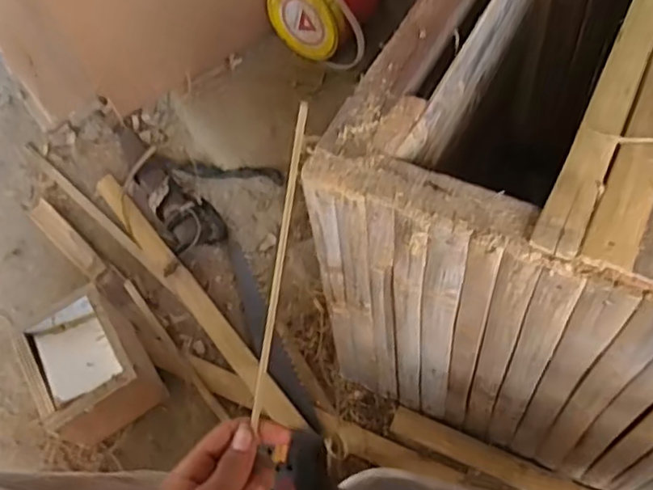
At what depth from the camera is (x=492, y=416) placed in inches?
26.37

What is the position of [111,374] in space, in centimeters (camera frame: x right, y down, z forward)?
(-26.4, 15.9, 75.3)

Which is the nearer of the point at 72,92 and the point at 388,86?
the point at 388,86

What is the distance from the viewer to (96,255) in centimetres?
95.6

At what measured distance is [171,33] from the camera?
107.6 cm

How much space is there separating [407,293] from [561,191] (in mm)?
155

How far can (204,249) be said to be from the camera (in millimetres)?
956

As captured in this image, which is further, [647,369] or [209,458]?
[647,369]

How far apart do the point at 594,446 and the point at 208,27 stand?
898mm

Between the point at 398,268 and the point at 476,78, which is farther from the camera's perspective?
the point at 476,78

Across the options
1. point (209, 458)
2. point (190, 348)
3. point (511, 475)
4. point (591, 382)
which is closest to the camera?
point (209, 458)

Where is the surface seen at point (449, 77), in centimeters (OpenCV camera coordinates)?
(10.4, -14.2, 51.7)

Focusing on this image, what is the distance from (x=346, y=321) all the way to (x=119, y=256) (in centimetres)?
46.3

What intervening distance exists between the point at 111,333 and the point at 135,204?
29.8cm

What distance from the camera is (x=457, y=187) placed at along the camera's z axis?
17.64 inches

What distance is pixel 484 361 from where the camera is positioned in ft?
1.876

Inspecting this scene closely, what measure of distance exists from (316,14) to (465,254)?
0.719 m

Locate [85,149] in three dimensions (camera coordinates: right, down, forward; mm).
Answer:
(-430, -171, 1091)

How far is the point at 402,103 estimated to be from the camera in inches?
19.58

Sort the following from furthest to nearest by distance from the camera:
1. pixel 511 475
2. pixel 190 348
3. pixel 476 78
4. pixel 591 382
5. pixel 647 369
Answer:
pixel 190 348 > pixel 511 475 > pixel 476 78 > pixel 591 382 > pixel 647 369

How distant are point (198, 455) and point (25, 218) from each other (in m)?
0.761

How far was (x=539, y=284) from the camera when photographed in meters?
0.428

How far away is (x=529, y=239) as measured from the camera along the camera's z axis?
41.4cm
